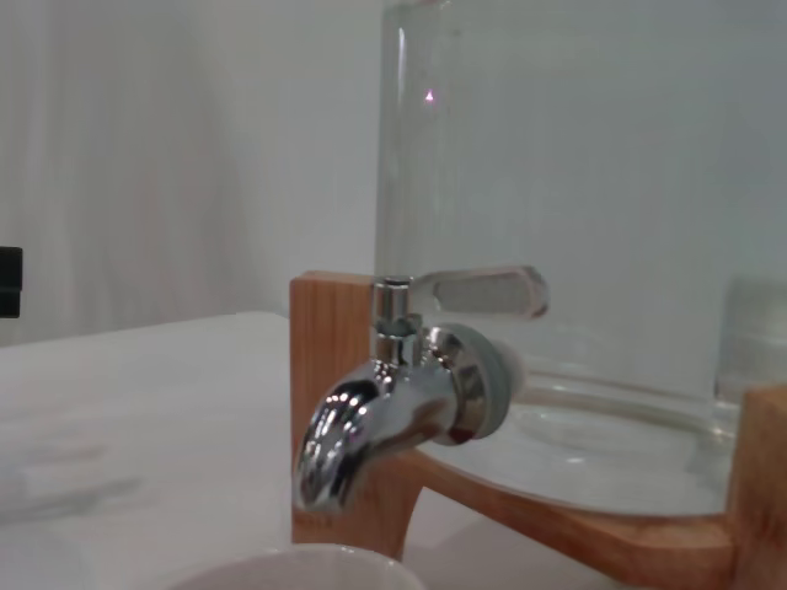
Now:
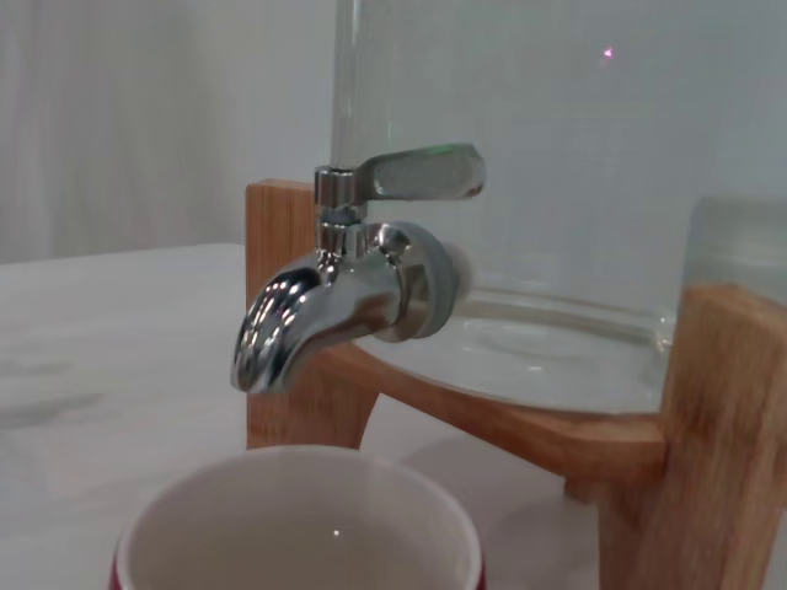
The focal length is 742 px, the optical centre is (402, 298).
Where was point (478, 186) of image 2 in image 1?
[543, 307]
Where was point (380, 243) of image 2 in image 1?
[433, 347]
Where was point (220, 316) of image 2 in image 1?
[252, 390]
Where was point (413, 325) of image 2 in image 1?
[470, 428]
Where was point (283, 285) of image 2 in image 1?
[343, 397]
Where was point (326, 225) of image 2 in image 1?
[382, 336]
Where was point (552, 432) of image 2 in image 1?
[616, 538]
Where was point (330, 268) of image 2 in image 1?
[387, 379]
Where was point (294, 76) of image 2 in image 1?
[319, 149]
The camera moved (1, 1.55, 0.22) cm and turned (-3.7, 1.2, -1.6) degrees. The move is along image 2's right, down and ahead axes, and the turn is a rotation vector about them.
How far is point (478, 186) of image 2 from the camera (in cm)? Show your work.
Same point in image 1: (543, 307)
Lens distortion: small
Without the rotation = (543, 307) rotated by (3.7, -1.2, 1.6) degrees = (527, 263)
Shift in y = 263 − 186 = 77 px
Pixels from centre = 263 − 298 = -35 px
Depth = (focal length × move down − pixels from centre × move ahead) / shift = (742 × 1.55 − (-35) × 0.22) / 77 = (1150.1 − (-7.7)) / 77 = 1157.8 / 77 = 15.0 cm
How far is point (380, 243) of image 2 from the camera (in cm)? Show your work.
Same point in image 1: (433, 347)
Lens distortion: small
Without the rotation = (433, 347) rotated by (3.7, -1.2, 1.6) degrees = (417, 300)
Shift in y = 300 − 243 = 57 px
Pixels from centre = 300 − 298 = 2 px
Depth = (focal length × move down − pixels from centre × move ahead) / shift = (742 × 1.55 − 2 × 0.22) / 57 = (1150.1 − 0.44) / 57 = 1149.66 / 57 = 20.2 cm
